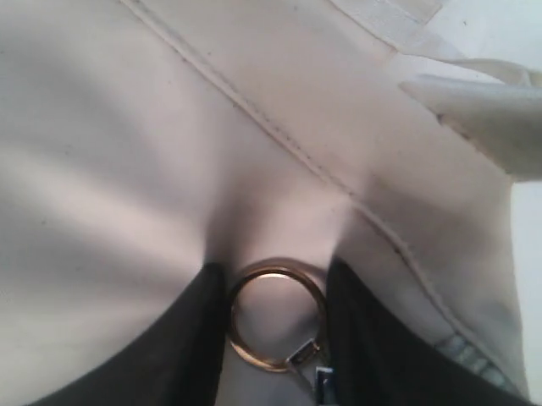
- what depth is the spot at (220, 341) at
- approx. 10.3cm
- what depth is the spot at (201, 191) at
- approx. 12.4cm
- what depth is the spot at (219, 137) at
- approx. 12.4cm
- what depth is the spot at (478, 383) at
- approx. 6.5cm
- what depth is the spot at (192, 282) at
- approx. 10.2cm
- what depth is the spot at (230, 324) at
- approx. 12.1cm
- Range to the spot at (380, 334)?
- approx. 8.0cm
- What's the distance between the spot at (219, 137) and the spot at (230, 324)?
- approx. 5.5cm
